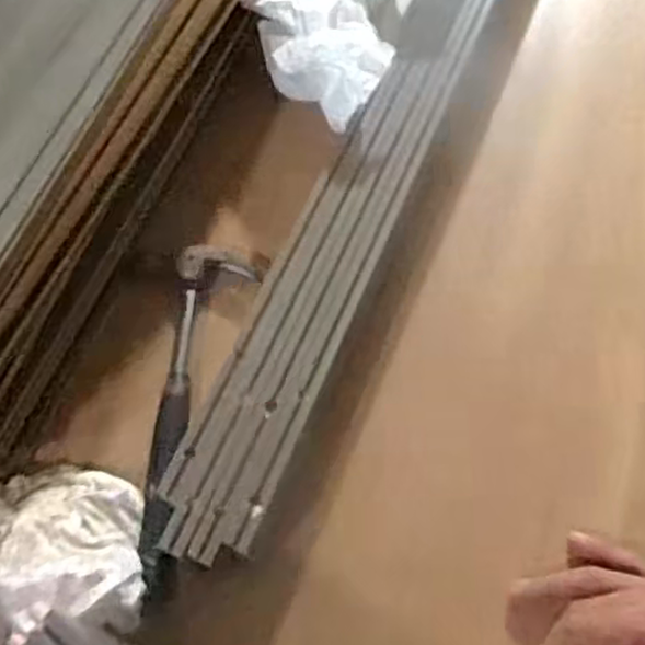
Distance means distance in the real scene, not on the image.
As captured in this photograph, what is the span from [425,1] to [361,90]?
0.133 metres

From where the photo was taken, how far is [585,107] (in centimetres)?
61.6

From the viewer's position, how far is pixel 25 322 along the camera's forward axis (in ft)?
1.610

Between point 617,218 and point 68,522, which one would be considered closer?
point 68,522

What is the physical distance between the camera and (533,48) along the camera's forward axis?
644 millimetres

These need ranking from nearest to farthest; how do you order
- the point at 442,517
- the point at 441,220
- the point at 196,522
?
the point at 196,522 → the point at 442,517 → the point at 441,220

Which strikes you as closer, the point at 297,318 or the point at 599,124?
the point at 297,318

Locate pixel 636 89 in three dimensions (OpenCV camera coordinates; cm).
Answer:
(25.9, -19.1, 62.6)

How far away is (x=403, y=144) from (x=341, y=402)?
183 mm

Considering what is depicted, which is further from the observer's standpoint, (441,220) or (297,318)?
(441,220)

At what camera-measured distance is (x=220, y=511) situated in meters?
0.472

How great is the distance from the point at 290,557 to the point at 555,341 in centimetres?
21.8

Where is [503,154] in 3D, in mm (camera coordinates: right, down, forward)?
(143, -132, 612)

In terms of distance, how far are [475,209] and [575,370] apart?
14.1cm

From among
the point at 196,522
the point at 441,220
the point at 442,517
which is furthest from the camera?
the point at 441,220

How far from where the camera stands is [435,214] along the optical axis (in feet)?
1.979

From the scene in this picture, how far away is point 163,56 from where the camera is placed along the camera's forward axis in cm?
51.9

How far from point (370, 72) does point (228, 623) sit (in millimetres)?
353

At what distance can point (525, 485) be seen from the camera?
52.2cm

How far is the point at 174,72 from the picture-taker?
1.777 ft

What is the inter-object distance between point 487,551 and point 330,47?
13.60 inches

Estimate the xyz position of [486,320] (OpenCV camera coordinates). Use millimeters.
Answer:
(114, -4, 559)

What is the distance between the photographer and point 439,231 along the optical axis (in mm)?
595
